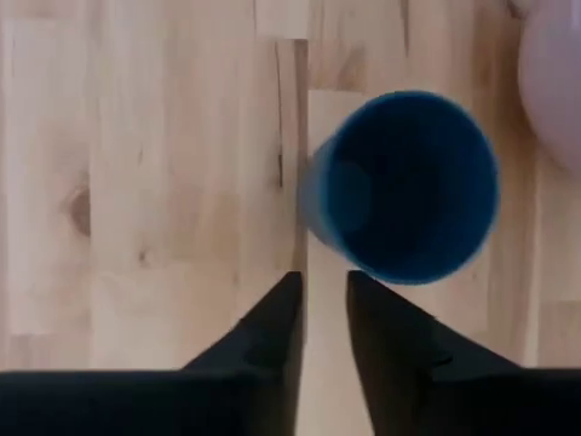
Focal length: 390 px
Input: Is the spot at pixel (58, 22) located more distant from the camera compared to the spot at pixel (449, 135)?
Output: yes
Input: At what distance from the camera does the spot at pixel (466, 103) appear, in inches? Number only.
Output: 11
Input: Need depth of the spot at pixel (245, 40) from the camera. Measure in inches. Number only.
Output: 10
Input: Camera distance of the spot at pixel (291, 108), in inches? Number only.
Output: 10
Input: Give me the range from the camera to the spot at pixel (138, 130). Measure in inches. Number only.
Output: 9
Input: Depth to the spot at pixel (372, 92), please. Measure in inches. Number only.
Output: 10
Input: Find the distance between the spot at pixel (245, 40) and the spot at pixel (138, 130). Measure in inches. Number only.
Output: 3
